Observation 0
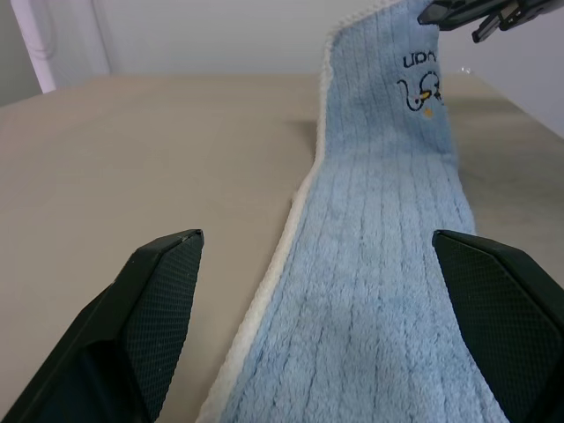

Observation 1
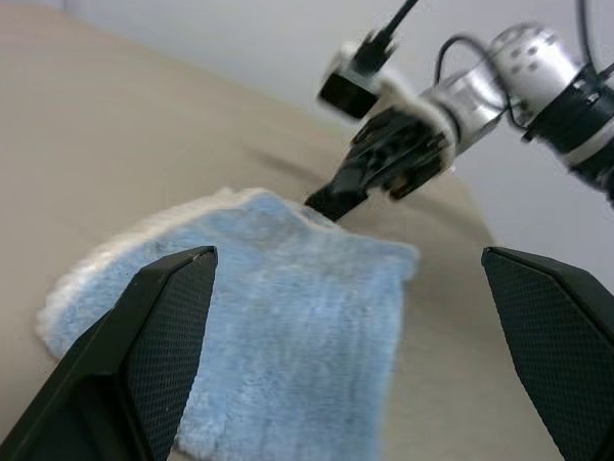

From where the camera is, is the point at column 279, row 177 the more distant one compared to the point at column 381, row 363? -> Yes.
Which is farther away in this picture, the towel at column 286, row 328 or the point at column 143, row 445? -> The towel at column 286, row 328.
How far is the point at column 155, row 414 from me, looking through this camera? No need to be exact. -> 0.07 meters.
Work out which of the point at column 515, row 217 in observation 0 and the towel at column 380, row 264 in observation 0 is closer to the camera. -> The towel at column 380, row 264 in observation 0.
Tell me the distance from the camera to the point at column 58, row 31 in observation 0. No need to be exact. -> 0.73 meters.
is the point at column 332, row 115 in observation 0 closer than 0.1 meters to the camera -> No.
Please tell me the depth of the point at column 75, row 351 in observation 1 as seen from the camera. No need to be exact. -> 0.06 meters.
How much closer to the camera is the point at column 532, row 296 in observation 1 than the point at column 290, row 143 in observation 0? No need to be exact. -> 0.26 meters.
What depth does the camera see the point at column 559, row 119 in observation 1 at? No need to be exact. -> 0.30 meters.
